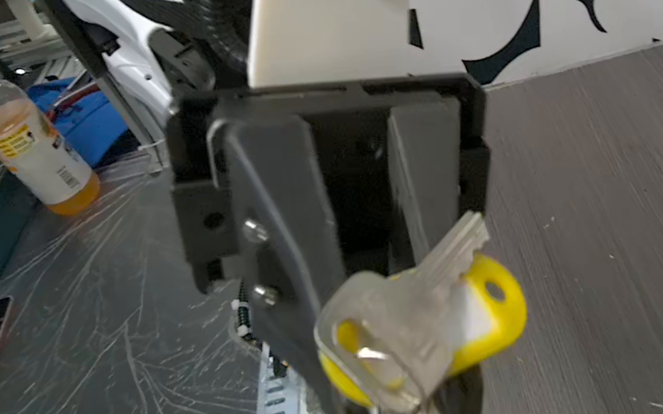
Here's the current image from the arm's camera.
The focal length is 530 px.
Q1. Ranking pixel 298,58 and pixel 1,258 by distance from the camera, which comes out farther?
A1. pixel 1,258

Q2. Pixel 603,151 closer than 20 cm to the lens? (Y/N)
A2. N.

Q3. Which is farther away in this picture, pixel 186,312 or pixel 441,274?
A3. pixel 186,312

Q4. distance camera pixel 9,46
(Unit: cm) Just the number.
A4. 112.8

Q5. Could you check if pixel 298,18 is closer to the camera than 7 cm? (Y/N)
A5. N.

Q6. Give the 3D distance separating pixel 186,312 and pixel 1,258. (Unit: cm) Just the number.
A6. 27.2

Q7. Could you tell me how far apart pixel 298,58 and pixel 9,46 really are? (Unit: cm) Just the number.
A7. 116.6

